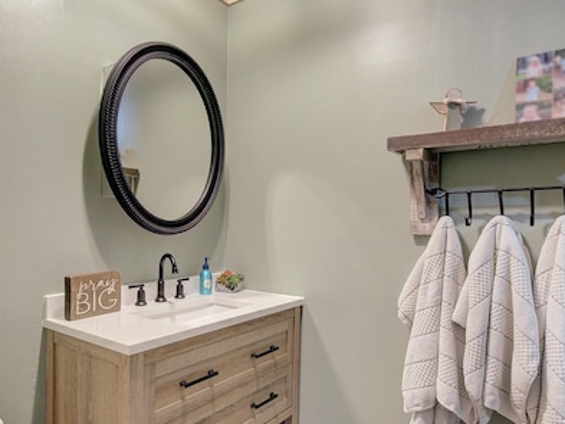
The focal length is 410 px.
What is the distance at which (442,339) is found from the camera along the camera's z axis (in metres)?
1.42

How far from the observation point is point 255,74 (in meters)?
2.11

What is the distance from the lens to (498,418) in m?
1.48

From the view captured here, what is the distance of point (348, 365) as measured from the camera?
1.79 meters

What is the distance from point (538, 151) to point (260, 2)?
146cm

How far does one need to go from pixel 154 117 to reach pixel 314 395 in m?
1.43

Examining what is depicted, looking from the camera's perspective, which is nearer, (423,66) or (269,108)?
(423,66)

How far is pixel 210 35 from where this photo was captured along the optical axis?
214cm

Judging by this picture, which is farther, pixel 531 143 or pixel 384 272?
pixel 384 272

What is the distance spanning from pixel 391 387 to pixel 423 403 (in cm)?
28

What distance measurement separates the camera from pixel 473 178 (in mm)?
1549

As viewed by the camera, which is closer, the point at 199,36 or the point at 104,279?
the point at 104,279

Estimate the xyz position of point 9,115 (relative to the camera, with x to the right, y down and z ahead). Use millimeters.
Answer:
(-908, -319, 1332)

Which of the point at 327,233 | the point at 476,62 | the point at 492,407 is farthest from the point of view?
the point at 327,233

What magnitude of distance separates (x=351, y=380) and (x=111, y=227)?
3.93ft

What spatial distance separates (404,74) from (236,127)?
877 mm

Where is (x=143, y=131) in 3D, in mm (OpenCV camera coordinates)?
(-585, -335, 1704)

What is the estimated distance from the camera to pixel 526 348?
1.25m

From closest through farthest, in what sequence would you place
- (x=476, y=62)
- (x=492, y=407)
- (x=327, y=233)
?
(x=492, y=407)
(x=476, y=62)
(x=327, y=233)

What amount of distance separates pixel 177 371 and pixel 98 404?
26 cm

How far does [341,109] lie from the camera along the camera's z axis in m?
1.85

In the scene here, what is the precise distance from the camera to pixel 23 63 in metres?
1.38

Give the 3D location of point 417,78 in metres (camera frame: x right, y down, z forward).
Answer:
(0.53, -0.53, 1.68)
